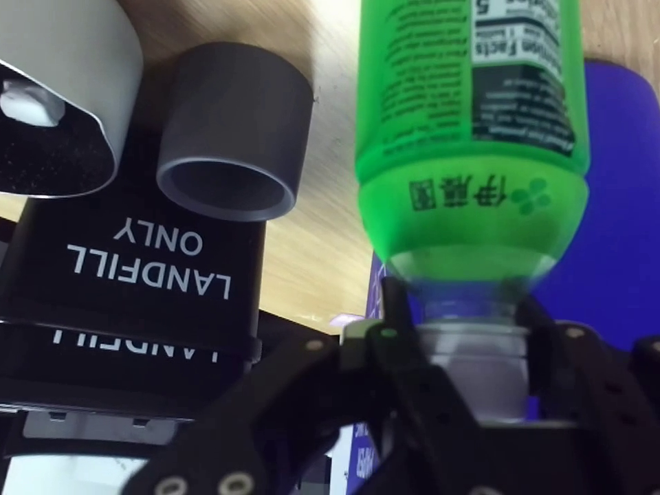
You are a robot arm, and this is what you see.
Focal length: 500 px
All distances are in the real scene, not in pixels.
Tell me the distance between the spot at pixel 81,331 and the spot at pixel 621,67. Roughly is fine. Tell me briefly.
364 millimetres or so.
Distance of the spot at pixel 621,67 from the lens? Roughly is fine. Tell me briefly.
It's about 281 millimetres away.
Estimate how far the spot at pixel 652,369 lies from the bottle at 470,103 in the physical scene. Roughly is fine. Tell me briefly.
About 77 millimetres.
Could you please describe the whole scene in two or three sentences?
A black gripper holds a green bottle upside down over a light wooden surface. To the left are a dark grey cup, a pale container with a dark inside, and a black bin with white lettering that appears upside down. A blue object is visible behind the bottle on the right.
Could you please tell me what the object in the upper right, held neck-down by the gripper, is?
A green bottle
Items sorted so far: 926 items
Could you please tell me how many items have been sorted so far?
So far, 926 items have been sorted.
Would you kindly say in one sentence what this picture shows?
A robot gripper holds an upside-down green bottle above a wooden surface with cups and black and blue bins on it.
